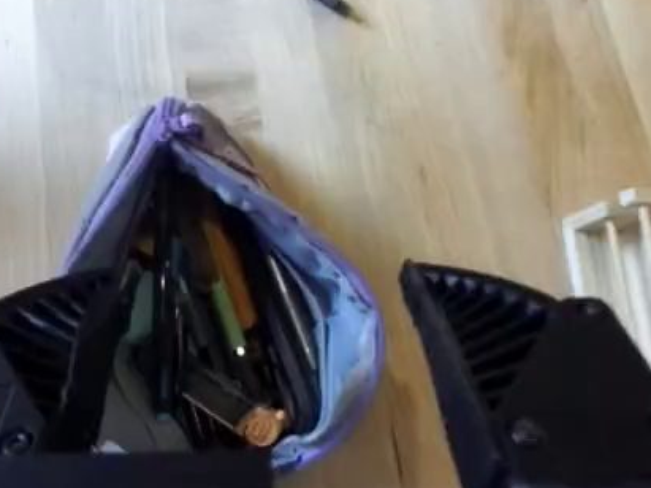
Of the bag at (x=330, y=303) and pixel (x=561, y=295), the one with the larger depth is pixel (x=561, y=295).
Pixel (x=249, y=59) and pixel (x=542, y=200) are 21.8 centimeters apart.
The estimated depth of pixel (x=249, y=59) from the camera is 38.5 centimeters.
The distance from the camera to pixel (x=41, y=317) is 14.8 centimeters.
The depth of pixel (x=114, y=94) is 35.7 centimeters.
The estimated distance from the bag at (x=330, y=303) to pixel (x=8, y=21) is 27.8 centimeters.
